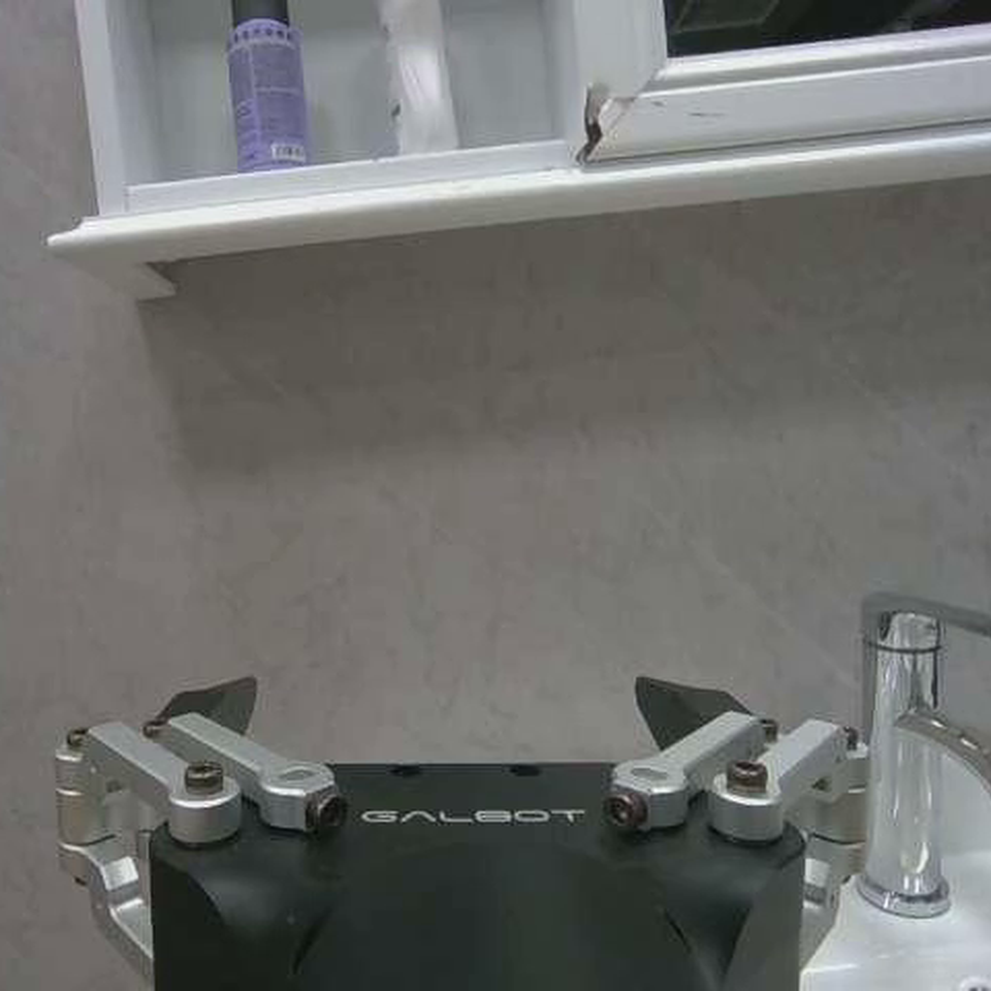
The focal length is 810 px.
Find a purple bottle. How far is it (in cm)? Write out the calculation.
Position in the image: (269, 85)
Edge pixels: (229, 97), (303, 90)
Apparent size = √((303 − 229)² + (97 − 90)²) = 74 px
Actual size ≈ 4.4 cm
Distance = focal length × actual size / apparent size = 810 × 4.4 / 74 = 48.2 cm
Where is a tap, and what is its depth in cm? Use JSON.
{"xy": [909, 754], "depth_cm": 48.1}
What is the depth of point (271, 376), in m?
0.566
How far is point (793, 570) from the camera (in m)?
0.566
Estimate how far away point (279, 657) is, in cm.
57.7
